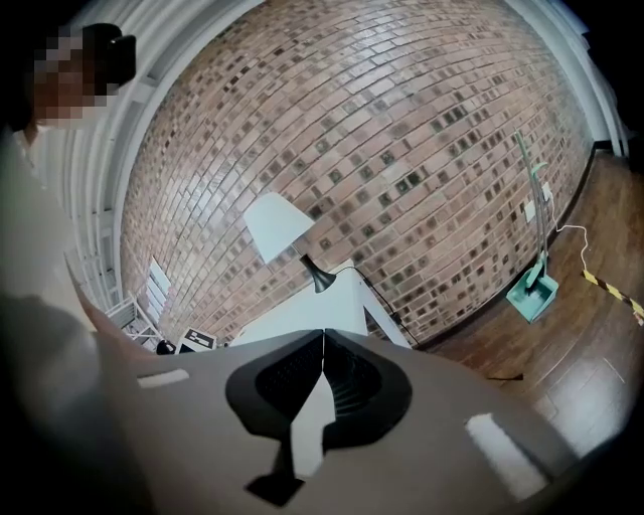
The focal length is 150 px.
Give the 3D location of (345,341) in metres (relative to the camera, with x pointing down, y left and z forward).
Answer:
(0.055, -0.014, 0.088)

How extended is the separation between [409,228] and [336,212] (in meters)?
0.29

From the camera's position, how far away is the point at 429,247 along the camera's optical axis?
0.55 meters

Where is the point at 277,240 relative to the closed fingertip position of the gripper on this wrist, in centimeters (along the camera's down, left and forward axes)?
(-9.2, 12.5, 31.1)

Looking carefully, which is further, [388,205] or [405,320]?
[405,320]

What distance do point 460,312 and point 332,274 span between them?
73.8 centimetres

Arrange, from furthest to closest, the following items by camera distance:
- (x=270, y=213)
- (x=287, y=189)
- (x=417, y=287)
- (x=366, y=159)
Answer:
(x=417, y=287), (x=287, y=189), (x=366, y=159), (x=270, y=213)

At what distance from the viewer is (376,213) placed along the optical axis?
54.4 centimetres

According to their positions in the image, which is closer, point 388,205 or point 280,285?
point 388,205

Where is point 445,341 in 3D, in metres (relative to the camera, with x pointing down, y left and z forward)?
(0.505, -0.705, 0.669)

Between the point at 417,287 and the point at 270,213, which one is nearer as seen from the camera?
the point at 270,213

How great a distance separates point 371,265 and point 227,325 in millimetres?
1013

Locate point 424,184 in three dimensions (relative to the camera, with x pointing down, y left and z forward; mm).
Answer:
(-264, -377, 479)

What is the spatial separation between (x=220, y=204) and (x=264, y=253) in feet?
1.37

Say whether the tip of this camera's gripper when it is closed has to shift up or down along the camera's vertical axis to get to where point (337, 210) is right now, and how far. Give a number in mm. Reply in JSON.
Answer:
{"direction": "up", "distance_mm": 221}

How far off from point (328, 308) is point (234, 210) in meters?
0.59

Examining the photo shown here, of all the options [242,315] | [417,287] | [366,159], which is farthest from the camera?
[242,315]

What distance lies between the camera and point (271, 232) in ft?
1.38

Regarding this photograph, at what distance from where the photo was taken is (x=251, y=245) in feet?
2.18

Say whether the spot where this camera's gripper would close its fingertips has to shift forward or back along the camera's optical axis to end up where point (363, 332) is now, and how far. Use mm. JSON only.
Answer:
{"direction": "forward", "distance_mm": 169}

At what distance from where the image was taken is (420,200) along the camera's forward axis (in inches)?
19.72

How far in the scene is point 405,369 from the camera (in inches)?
2.23

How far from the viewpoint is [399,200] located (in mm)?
515

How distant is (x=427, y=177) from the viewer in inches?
18.47

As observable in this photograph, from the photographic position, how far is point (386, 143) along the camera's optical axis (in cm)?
45.5

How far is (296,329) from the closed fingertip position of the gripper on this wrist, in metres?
0.35

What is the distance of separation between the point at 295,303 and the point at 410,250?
514mm
